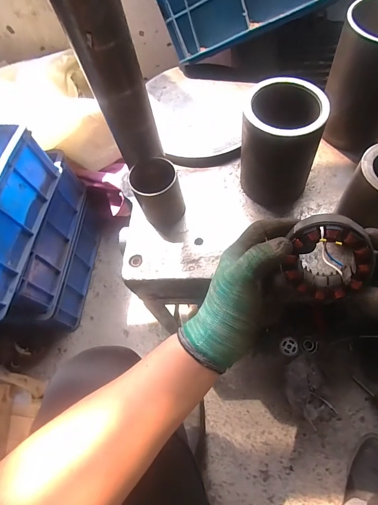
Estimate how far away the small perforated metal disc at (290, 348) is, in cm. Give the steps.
Opposite edges: (289, 336), (289, 357)
Actual size ≈ 5.8 cm
Size in pixels = 357 - 336 = 21 px
Focal length ≈ 290 px
Distance from the camera = focal length · actual size / size in pixels = 290 · 5.8 / 21 = 80.1 cm
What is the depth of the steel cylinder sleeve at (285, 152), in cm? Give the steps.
Opposite edges: (299, 78), (257, 204)
Actual size ≈ 20.2 cm
Size in pixels = √((299 - 257)² + (204 - 78)²) = 133 px
Distance from the camera = focal length · actual size / size in pixels = 290 · 20.2 / 133 = 44.0 cm
